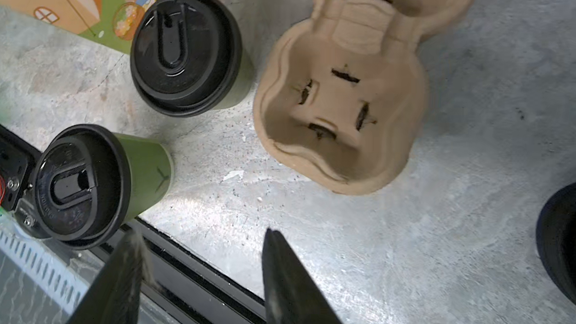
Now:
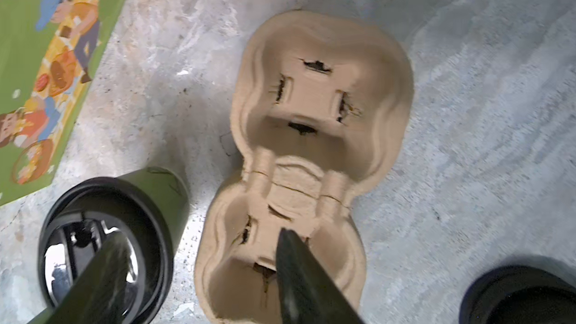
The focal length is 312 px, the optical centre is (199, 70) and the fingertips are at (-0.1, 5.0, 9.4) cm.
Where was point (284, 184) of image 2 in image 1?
[352, 19]
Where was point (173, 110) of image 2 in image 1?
out of view
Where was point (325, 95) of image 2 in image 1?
out of view
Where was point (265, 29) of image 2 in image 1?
out of view
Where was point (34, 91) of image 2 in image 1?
out of view
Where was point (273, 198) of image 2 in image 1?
[339, 33]
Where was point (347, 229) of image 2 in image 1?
[411, 62]
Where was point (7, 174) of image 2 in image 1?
[110, 17]
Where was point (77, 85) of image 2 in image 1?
out of view
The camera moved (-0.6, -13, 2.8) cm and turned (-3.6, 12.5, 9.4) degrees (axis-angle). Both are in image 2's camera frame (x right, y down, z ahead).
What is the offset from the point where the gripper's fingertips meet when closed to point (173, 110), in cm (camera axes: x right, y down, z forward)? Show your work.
Match in image 1: out of view, so can't triangulate
Depth: about 30.1 cm
Right of the camera: about -2.6 cm
Down from the camera: about 3.7 cm
From the fingertips = (right, down, depth) - fingertips = (-2.6, 3.7, 30.1) - (-0.1, 5.0, 9.4) = (-2.5, -1.3, 20.7) cm
Between the fingers? no
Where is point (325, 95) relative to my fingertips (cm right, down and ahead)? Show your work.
Match in image 1: out of view, so can't triangulate
Depth: about 23.7 cm
Right of the camera = (x - centre x) * depth / focal length = (325 - 199) * 23.7 / 312 = 9.6 cm
Down from the camera = (y - centre y) * depth / focal length = (95 - 70) * 23.7 / 312 = 1.9 cm
From the fingertips = (right, down, depth) - fingertips = (9.6, 1.9, 23.7) - (-0.1, 5.0, 9.4) = (9.7, -3.1, 14.3) cm
Between the fingers? no
